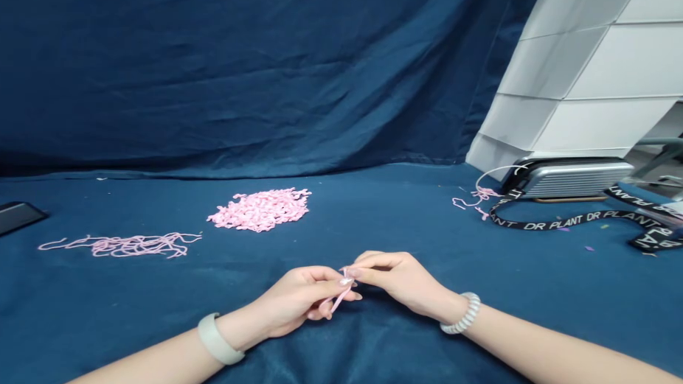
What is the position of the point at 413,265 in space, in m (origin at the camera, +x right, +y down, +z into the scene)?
(0.081, 0.111, 0.257)

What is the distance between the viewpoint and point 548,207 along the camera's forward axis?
518mm

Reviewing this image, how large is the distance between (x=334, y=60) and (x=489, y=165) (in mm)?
538

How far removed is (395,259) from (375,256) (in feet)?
0.074

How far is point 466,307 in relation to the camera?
22.1 centimetres

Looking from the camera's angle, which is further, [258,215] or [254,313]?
[258,215]

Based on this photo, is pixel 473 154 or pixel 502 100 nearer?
pixel 502 100

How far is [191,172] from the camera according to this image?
66.8cm

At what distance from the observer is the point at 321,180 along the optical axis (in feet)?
2.162

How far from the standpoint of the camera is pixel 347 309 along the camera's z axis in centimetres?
27.5

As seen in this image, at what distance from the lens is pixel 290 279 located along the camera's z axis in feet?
0.836

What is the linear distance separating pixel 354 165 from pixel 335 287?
52.1 centimetres

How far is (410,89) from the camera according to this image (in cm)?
58.4

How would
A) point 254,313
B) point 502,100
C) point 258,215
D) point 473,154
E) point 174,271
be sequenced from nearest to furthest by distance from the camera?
point 254,313 → point 174,271 → point 258,215 → point 502,100 → point 473,154

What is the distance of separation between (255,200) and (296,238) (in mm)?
170

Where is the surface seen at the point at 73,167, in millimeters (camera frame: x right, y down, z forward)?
(-819, -99, 702)

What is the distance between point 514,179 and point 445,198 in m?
0.146

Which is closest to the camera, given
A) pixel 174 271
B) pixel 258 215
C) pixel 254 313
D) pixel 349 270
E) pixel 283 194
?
pixel 254 313

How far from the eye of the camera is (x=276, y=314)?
208mm

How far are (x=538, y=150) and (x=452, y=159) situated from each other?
0.768 feet

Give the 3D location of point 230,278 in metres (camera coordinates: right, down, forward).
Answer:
(-0.161, 0.167, 0.321)

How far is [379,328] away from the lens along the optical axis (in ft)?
0.814

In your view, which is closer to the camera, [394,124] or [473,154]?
[394,124]
